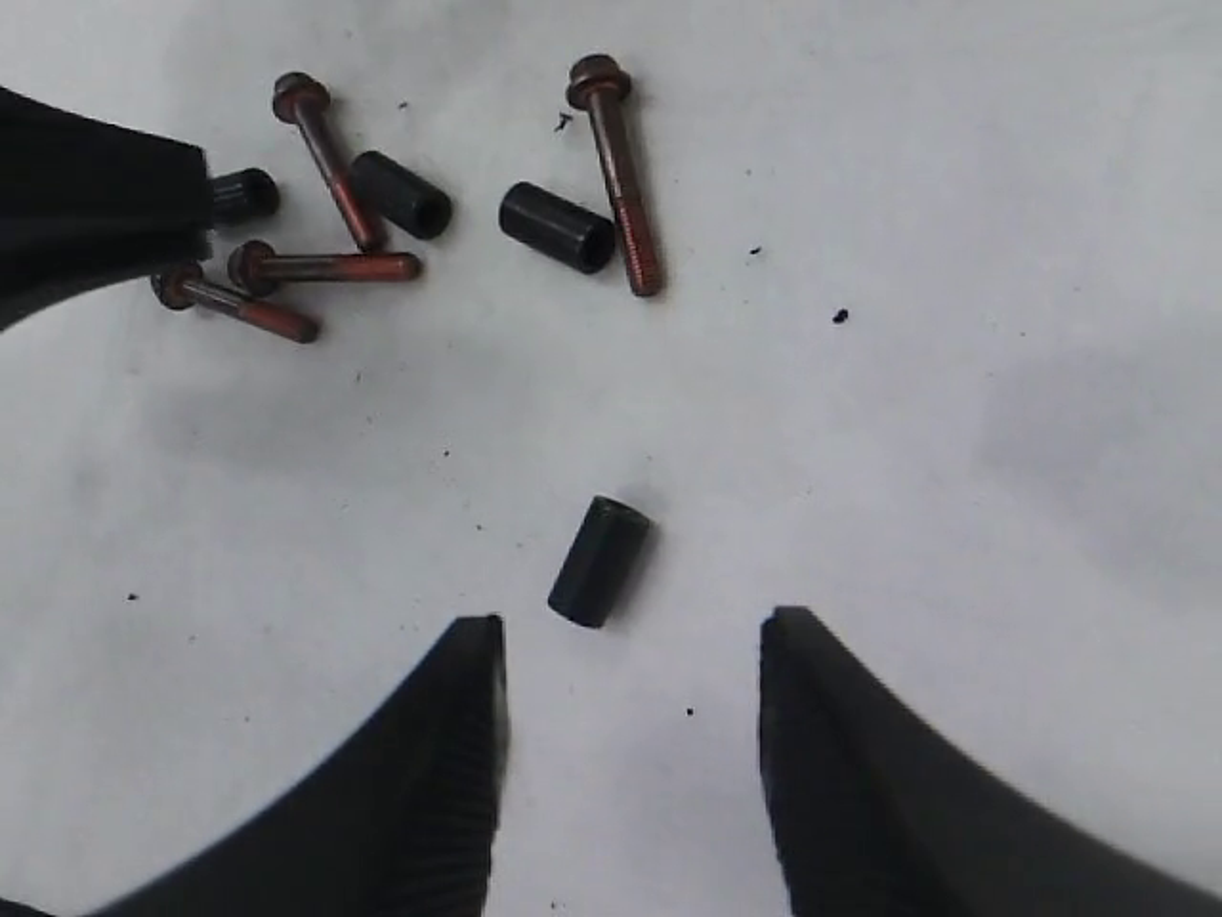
The real-world width of the lone sleeve is close to 2.1 cm.
In this image, the depth of the lone sleeve is roughly 26.0 cm.
The length of the lone sleeve is about 3.6 cm.
